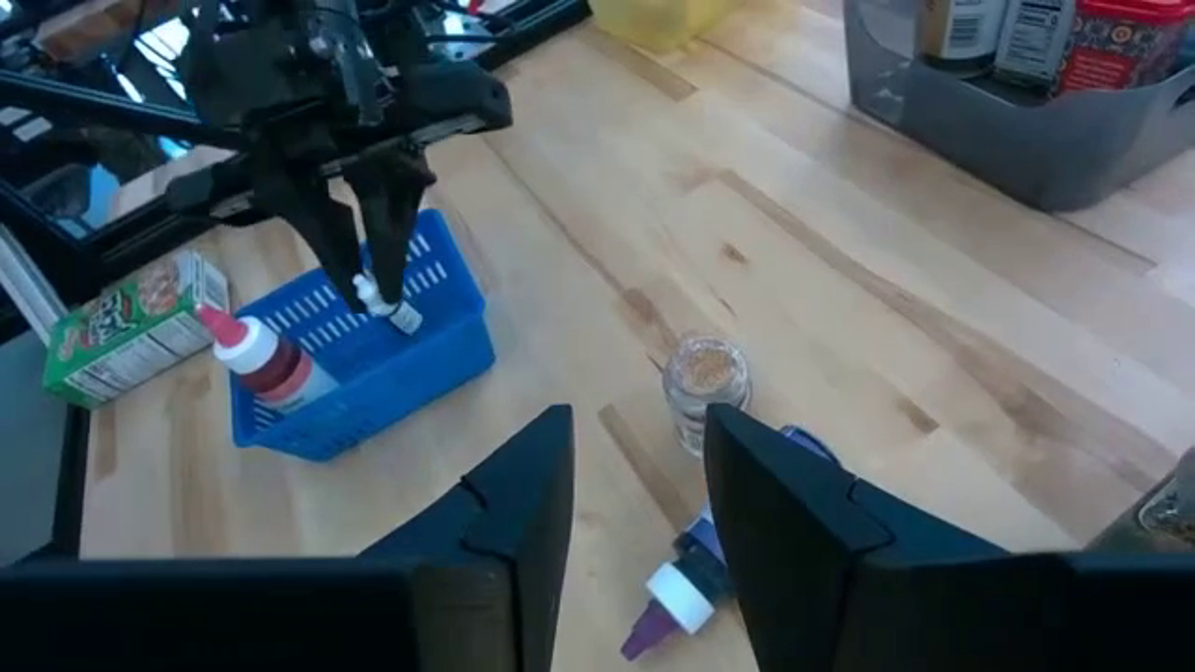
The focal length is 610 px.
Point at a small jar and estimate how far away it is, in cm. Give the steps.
Position in the image: (706, 379)
Edges: (675, 414), (737, 350)
Apparent size = sqrt((737 - 675)**2 + (414 - 350)**2) = 89 px
Physical size ~ 4.0 cm
Distance from the camera = focal length * physical size / apparent size = 610 * 4.0 / 89 = 27.4 cm
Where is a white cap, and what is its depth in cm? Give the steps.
Position in the image: (674, 590)
Edges: (654, 573), (703, 622)
Apparent size = sqrt((703 - 654)**2 + (622 - 573)**2) = 69 px
Physical size ~ 2.6 cm
Distance from the camera = focal length * physical size / apparent size = 610 * 2.6 / 69 = 23.0 cm
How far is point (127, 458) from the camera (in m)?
0.418
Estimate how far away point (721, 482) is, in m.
0.094
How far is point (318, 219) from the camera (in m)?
0.323
